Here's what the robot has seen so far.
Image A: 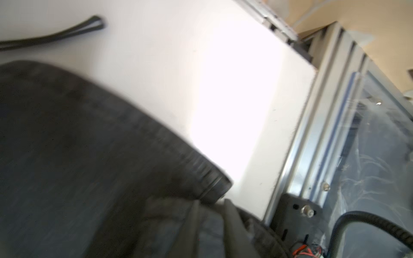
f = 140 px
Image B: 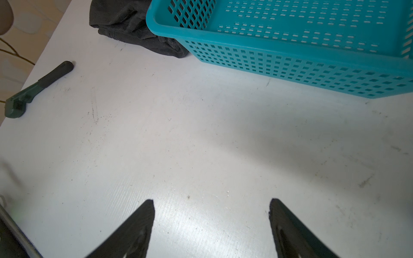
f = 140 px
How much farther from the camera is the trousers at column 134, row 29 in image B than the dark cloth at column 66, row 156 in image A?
20.4 centimeters.
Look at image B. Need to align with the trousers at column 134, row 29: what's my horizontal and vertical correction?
Left by 15.9 centimeters, up by 12.1 centimeters.
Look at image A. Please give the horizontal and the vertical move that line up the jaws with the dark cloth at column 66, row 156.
Left by 10.4 centimeters, up by 2.1 centimeters.
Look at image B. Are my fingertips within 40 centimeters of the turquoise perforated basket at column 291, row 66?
Yes.
